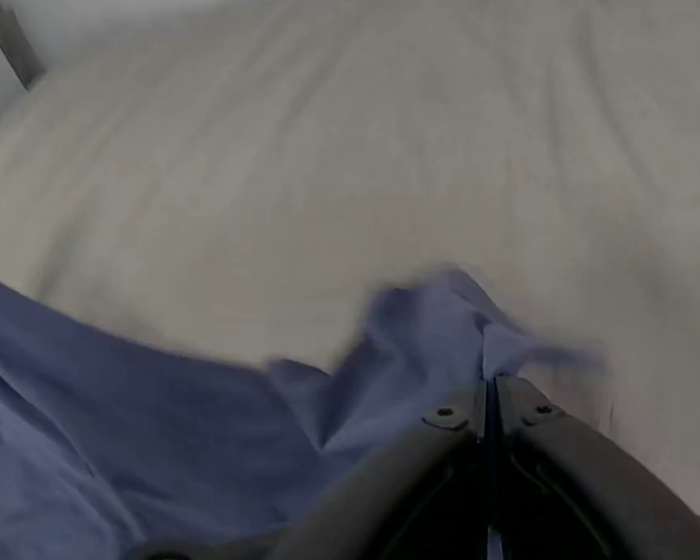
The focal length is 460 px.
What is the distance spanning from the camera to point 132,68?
815mm

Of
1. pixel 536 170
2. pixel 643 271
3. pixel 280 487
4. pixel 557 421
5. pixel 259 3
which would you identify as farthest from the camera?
pixel 259 3

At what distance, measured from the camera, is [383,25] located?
1.697 ft

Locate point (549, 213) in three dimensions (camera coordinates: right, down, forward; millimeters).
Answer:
(129, -42, 276)

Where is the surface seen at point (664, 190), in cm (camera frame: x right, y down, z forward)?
(20.2, -5.3, 24.4)

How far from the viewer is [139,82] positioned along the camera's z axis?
28.75 inches

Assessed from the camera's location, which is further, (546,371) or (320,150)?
(320,150)

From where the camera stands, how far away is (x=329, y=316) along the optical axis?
1.007ft

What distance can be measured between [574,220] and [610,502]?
0.244m

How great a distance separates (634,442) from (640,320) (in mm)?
69

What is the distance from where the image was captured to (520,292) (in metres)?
0.258

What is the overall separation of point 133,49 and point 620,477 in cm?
114.6

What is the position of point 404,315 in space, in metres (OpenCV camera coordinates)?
(0.031, 0.021, 0.274)

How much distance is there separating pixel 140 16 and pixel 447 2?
983 millimetres

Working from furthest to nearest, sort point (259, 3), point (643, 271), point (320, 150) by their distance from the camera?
point (259, 3)
point (320, 150)
point (643, 271)

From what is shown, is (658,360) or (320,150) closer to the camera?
(658,360)

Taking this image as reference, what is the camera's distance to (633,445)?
191 mm

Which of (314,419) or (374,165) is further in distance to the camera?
(374,165)

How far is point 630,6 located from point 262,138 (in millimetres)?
422

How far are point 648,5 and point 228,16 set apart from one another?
0.753m

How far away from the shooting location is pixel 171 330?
0.358 metres

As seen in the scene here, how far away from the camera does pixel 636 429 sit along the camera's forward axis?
19.3 centimetres

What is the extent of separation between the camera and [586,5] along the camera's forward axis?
0.393 meters
